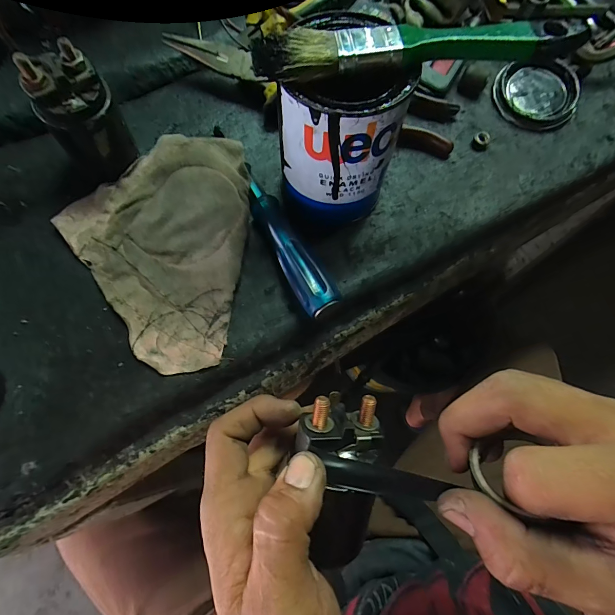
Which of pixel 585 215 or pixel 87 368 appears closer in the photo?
pixel 87 368

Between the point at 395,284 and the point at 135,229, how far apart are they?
0.205 metres

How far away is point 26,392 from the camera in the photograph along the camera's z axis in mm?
227

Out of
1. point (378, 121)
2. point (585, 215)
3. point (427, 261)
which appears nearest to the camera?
point (378, 121)

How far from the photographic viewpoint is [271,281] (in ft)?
0.862

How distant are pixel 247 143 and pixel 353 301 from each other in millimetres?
171

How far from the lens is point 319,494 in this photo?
15.4cm

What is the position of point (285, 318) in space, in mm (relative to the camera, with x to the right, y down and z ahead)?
(-16, 8, 250)

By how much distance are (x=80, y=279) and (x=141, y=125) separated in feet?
0.488

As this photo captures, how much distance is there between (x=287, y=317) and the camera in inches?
9.85

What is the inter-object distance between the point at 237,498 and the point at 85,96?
10.33 inches

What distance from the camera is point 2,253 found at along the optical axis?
0.854 ft

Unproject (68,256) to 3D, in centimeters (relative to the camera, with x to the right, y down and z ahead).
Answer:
(-18.1, -3.8, 26.1)

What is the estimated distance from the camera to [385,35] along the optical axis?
0.607ft

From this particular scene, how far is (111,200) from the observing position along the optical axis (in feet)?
0.893

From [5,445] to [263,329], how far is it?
0.170m

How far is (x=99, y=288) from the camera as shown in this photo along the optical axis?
9.96 inches

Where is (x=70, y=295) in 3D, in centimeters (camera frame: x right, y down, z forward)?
(-17.3, -0.9, 25.3)

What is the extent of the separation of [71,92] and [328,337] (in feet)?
0.781

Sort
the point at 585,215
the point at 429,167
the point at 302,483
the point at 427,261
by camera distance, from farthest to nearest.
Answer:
the point at 585,215, the point at 429,167, the point at 427,261, the point at 302,483

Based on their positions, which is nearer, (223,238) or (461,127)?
(223,238)

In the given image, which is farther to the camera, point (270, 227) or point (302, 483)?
point (270, 227)

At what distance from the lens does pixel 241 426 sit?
18.8 cm
